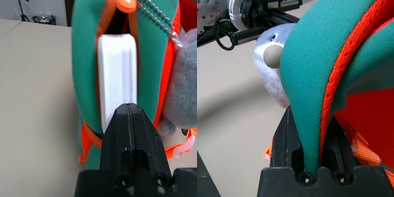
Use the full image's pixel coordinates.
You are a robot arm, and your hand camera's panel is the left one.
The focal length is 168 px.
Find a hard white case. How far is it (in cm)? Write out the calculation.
Position in the image: (117, 76)
Opposite edges: (98, 84), (137, 82)
Apparent size = sqrt((137 - 98)^2 + (84 - 82)^2) = 39 px
Real size ≈ 3.1 cm
Distance from the camera = focal length * real size / apparent size = 168 * 3.1 / 39 = 13.4 cm
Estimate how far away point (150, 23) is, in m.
0.122
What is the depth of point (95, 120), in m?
0.152
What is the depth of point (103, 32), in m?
0.133
